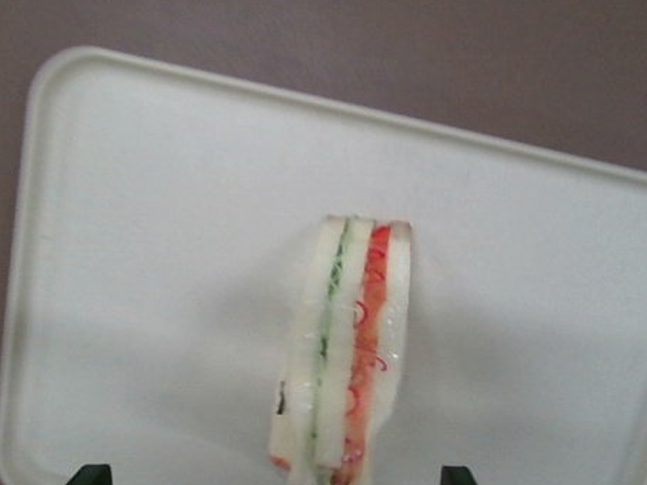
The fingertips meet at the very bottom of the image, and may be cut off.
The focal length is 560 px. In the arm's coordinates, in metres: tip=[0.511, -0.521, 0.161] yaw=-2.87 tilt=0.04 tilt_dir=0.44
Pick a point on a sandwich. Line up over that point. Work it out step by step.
Sandwich: at (340, 376)
Going straight down, the gripper lands at: (300, 385)
Offset right in the image ≈ 0.017 m
Offset up in the image ≈ 0.005 m
Image right, in the arm's axes = (cos(yaw), sin(yaw)) = (cos(-2.87), sin(-2.87)) = (-0.963, -0.268)
Image up, in the arm's axes = (-sin(yaw), cos(yaw)) = (0.268, -0.963)
Move = offset right * image right + offset up * image up = 0.017 * (-0.963, -0.268) + 0.005 * (0.268, -0.963) = (-0.015, -0.009) m
Goal = tip + move = (0.511, -0.521) + (-0.015, -0.009) = (0.496, -0.530) m
Distance to move = sqrt((-0.015)^2 + (-0.009)^2) = 0.017 m
Lined up already (within 0.02 m)? 0.017 < 0.02, so yes
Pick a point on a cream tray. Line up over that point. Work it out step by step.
Cream tray: at (149, 305)
Going straight down, the gripper lands at: (300, 385)
Offset right in the image ≈ -0.093 m
Offset up in the image ≈ 0.021 m
Image right, in the arm's axes = (cos(yaw), sin(yaw)) = (cos(-2.87), sin(-2.87)) = (-0.963, -0.268)
Image up, in the arm's axes = (-sin(yaw), cos(yaw)) = (0.268, -0.963)
Move = offset right * image right + offset up * image up = -0.093 * (-0.963, -0.268) + 0.021 * (0.268, -0.963) = (0.095, 0.005) m
Goal = tip + move = (0.511, -0.521) + (0.095, 0.005) = (0.606, -0.516) m
Distance to move = sqrt(0.095^2 + 0.005^2) = 0.095 m
Lined up already (within 0.02 m)? 0.095 >= 0.02, so no
